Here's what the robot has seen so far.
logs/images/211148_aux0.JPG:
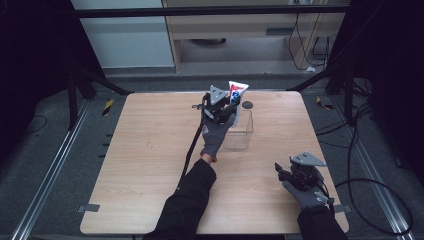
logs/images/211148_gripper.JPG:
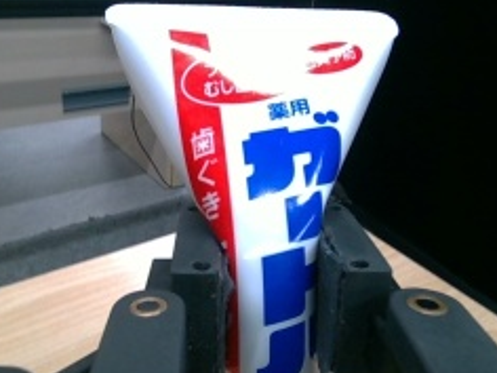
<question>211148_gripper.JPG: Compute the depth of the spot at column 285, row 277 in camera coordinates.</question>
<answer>About 89 mm.</answer>
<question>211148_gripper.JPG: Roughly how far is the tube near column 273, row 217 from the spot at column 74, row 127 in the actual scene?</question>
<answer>About 2046 mm.</answer>
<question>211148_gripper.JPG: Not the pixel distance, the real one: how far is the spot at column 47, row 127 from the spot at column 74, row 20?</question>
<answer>About 899 mm.</answer>
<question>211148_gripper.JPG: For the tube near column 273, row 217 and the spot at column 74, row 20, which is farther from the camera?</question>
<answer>The spot at column 74, row 20.</answer>
